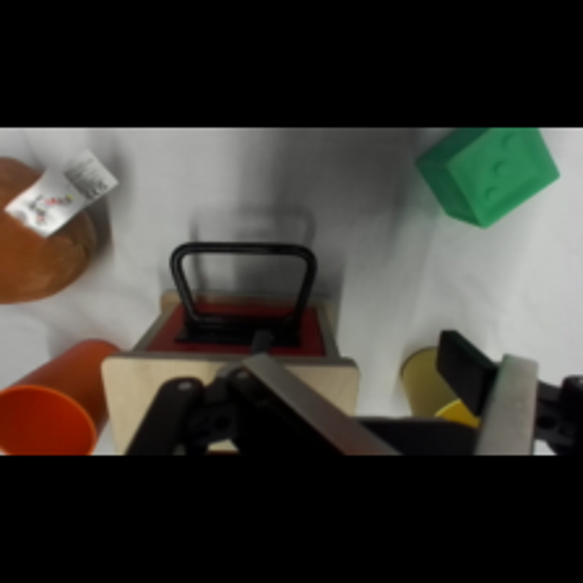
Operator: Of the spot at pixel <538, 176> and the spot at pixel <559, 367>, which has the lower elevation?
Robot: The spot at pixel <559, 367>.
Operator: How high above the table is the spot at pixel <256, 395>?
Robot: 7.4 inches.
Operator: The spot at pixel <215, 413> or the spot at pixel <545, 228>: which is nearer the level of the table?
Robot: The spot at pixel <545, 228>.
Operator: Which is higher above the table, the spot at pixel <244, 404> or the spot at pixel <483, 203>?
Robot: The spot at pixel <244, 404>.
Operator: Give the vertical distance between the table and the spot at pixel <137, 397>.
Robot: 4.2 inches.
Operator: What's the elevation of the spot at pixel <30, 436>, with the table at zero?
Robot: 2.3 inches.
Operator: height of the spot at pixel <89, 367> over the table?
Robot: 1.6 inches.
